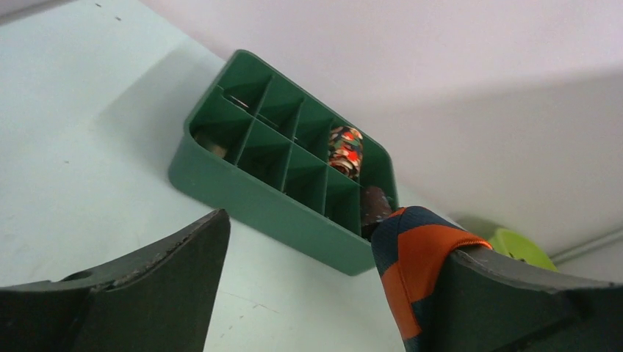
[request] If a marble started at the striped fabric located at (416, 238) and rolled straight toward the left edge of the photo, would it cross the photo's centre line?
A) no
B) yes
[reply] B
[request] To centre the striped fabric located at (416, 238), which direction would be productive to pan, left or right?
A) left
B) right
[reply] B
